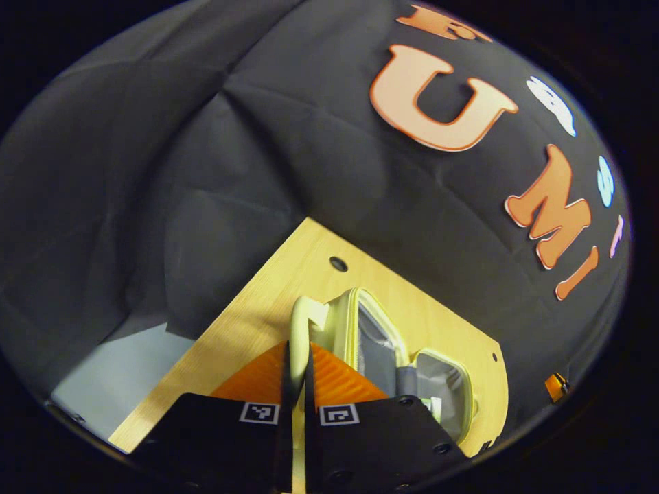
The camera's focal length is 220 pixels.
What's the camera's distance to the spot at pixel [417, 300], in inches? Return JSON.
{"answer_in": 29.5}
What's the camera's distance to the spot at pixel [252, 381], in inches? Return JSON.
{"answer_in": 3.4}
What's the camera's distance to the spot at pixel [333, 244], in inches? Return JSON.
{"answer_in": 29.3}
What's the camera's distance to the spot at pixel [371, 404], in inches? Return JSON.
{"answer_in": 2.6}
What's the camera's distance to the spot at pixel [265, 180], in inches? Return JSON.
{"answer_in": 27.0}
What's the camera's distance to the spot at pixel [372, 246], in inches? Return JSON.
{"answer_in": 30.5}
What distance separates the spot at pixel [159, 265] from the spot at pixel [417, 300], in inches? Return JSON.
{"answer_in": 42.6}
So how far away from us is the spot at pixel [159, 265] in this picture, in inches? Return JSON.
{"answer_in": 29.6}
